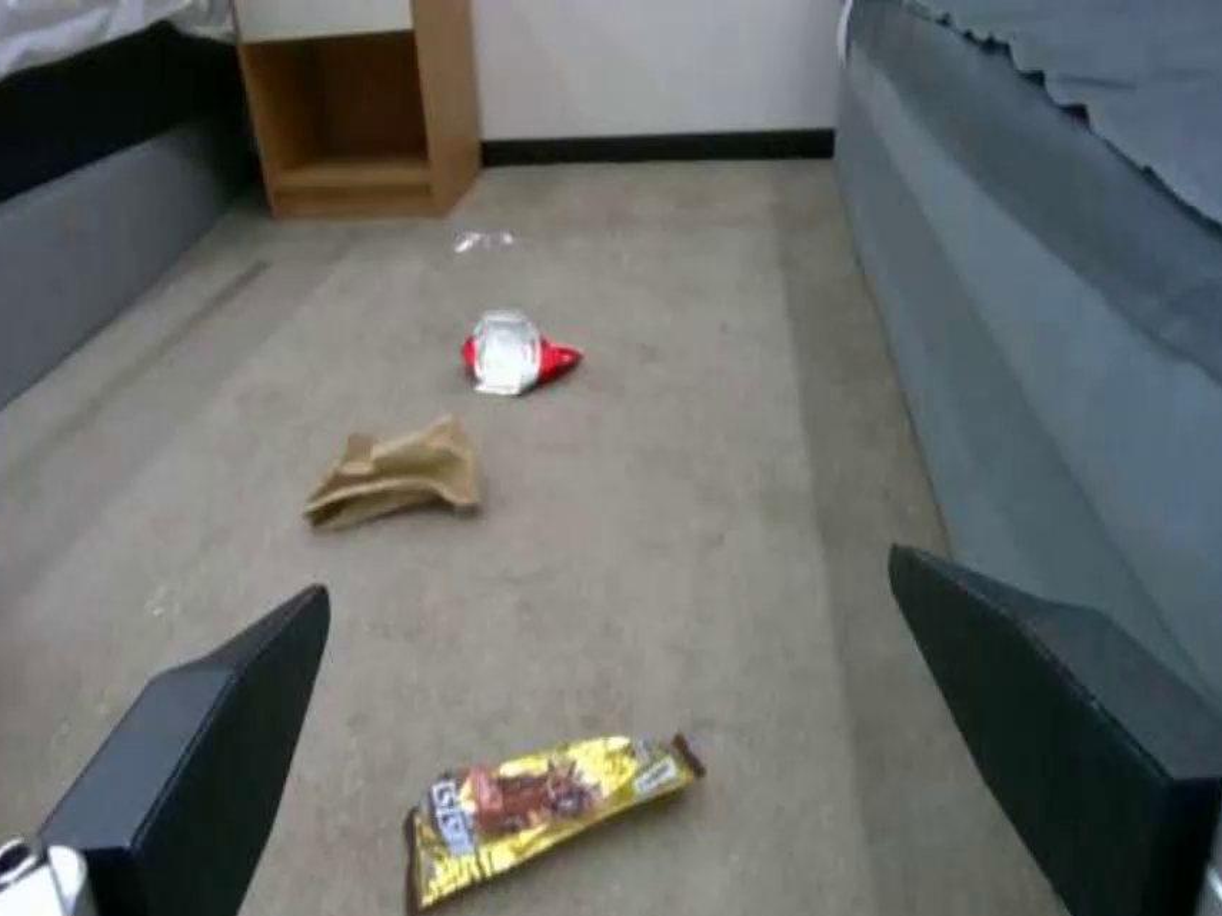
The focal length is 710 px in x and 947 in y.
Q: Could a parallel gripper set to 2.7 centimetres close around the gold snack wrapper? Yes or no?
A: No
Q: Quick one: depth of the gold snack wrapper in centimetres? Digits only.
A: 47.5
Q: What is the true length of the gold snack wrapper, not its size in pixels in centimetres? Digits only.
A: 17.9
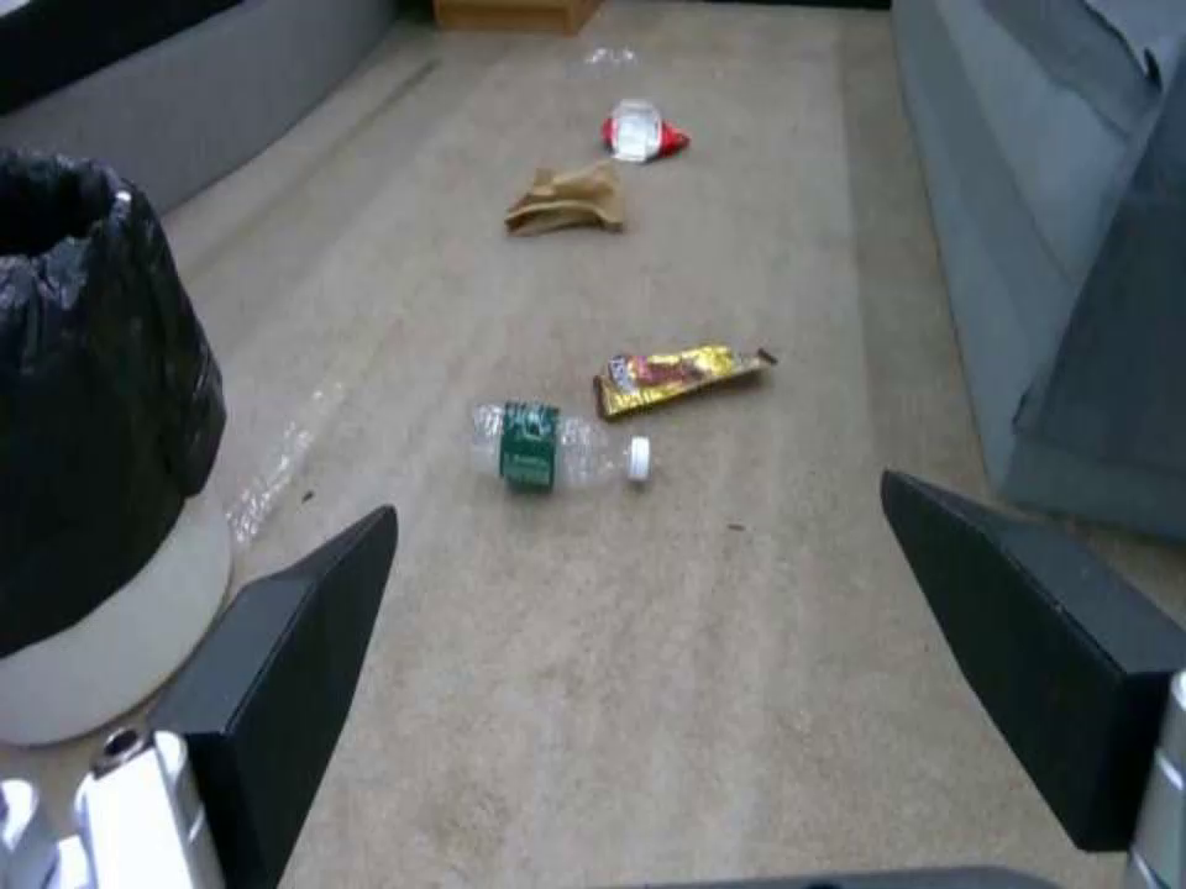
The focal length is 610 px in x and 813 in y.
Q: Quick one: depth of the crinkled black bag in centimetres? Digits only.
A: 38.7
Q: What is the true length of the bottle, not its size in pixels in centimetres? Digits only.
A: 17.2
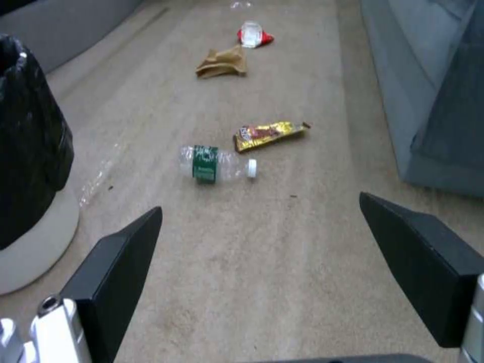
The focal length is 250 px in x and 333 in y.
Q: Quick one: depth of the bottle @ column 209, row 164 in centimetres? Digits only.
A: 54.7
